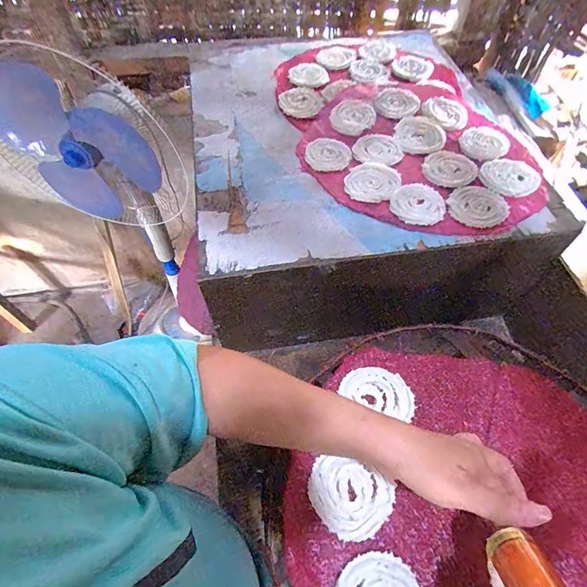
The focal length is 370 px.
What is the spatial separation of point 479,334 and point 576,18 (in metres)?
0.731

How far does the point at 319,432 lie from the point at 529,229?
0.410 m

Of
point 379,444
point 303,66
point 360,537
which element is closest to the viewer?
point 379,444

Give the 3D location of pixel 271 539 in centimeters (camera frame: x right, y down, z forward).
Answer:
(-2.0, 22.4, 34.0)

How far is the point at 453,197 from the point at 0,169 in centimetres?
115.8

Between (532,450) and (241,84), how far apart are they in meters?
0.709

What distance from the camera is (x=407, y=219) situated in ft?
1.686

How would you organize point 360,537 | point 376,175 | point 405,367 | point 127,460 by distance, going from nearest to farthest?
1. point 127,460
2. point 360,537
3. point 405,367
4. point 376,175

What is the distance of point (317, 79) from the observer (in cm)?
68.3

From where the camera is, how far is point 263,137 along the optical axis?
0.606 meters

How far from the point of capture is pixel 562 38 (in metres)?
0.772

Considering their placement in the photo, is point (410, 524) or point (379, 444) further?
point (410, 524)

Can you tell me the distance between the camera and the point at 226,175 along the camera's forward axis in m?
0.556

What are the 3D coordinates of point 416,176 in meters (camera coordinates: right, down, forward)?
(0.185, -0.176, 0.562)

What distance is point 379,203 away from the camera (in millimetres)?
528

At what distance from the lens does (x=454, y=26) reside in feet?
3.190

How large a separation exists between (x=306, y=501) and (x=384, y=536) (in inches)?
3.00

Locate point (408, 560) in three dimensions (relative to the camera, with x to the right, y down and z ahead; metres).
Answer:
(0.103, 0.238, 0.334)

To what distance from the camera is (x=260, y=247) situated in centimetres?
49.0

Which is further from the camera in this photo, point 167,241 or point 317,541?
point 167,241

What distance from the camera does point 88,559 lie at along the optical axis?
0.184 metres

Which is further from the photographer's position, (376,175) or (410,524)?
(376,175)

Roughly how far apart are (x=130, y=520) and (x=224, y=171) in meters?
0.469
